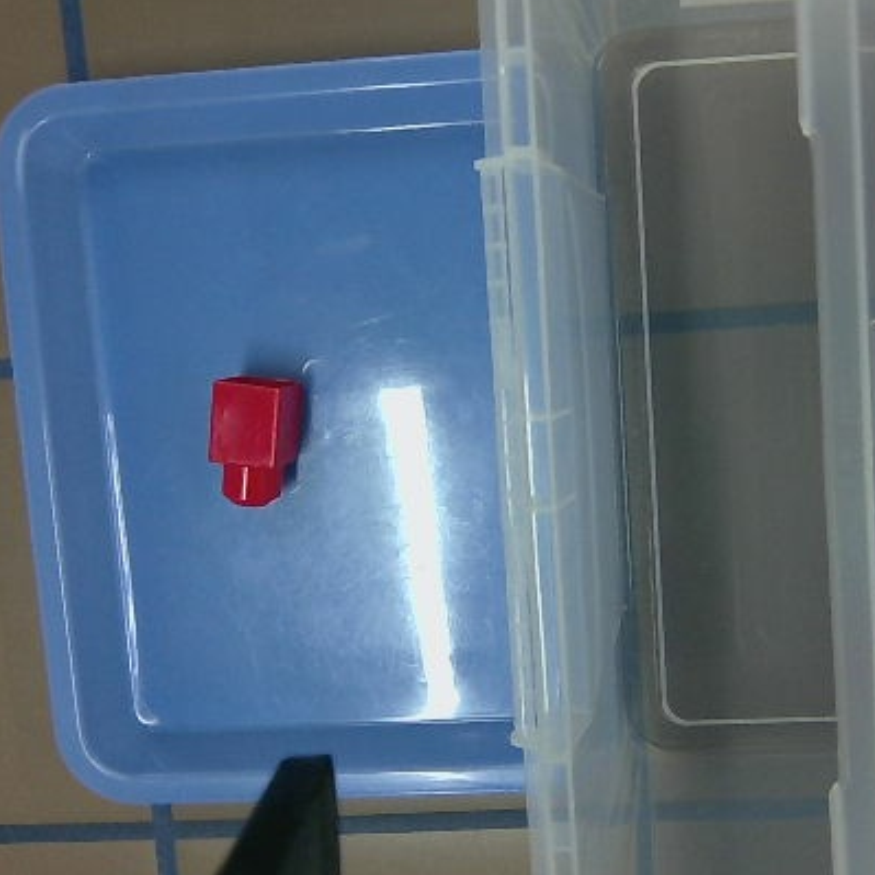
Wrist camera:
I'm trying to aim at the blue tray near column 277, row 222 — tell me the sideways and up/down shift.
Left by 14.7 cm and up by 11.0 cm

How much does the wrist need to advance for the fingertips to be even with the blue tray?
Roughly 33.1 cm

